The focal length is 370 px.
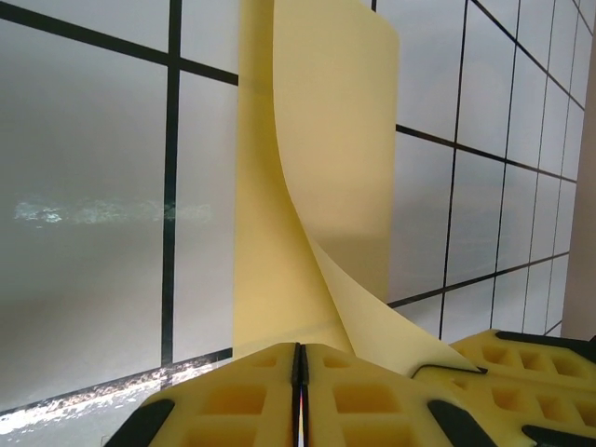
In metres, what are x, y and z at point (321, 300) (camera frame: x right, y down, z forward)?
(0.012, 0.035, 0.171)

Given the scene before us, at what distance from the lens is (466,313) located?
0.29 m

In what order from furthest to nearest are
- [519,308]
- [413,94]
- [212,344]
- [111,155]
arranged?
1. [519,308]
2. [413,94]
3. [212,344]
4. [111,155]

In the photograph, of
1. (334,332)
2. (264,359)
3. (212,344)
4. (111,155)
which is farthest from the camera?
(334,332)

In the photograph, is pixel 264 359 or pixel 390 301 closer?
pixel 264 359

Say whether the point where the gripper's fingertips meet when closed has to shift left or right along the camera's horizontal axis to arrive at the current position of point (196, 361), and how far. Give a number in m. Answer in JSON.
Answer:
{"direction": "left", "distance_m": 0.037}

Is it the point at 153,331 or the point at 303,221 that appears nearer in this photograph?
the point at 153,331

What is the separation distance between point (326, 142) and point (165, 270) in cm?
8.8

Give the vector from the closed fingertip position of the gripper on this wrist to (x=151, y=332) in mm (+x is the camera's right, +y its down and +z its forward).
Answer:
(-48, 0, 24)

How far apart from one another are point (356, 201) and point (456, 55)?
0.452 ft

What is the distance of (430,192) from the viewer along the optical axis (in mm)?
232

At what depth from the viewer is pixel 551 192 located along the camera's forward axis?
0.43 meters

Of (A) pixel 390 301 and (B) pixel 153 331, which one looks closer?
(B) pixel 153 331

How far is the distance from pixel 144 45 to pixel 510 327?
40.2 cm

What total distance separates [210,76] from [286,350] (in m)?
0.09

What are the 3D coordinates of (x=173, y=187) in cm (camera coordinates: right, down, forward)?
(-3.9, -1.2, 11.8)

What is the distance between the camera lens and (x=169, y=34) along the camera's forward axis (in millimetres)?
113

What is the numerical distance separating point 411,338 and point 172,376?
0.08 m

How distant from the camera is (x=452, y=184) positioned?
0.25m

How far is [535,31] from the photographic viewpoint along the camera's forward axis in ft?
1.12

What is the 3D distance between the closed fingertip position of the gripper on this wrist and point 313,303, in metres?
0.07

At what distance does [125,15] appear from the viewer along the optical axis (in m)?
0.10

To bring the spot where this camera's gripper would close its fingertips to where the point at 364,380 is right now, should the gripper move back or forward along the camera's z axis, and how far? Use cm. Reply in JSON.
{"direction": "back", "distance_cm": 2.3}

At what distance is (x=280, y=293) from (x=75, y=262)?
0.08 metres

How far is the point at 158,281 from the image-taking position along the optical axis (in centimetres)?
11.8

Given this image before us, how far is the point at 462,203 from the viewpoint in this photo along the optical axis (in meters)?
0.27

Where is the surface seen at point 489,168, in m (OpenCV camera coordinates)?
(0.155, -0.046, 0.294)
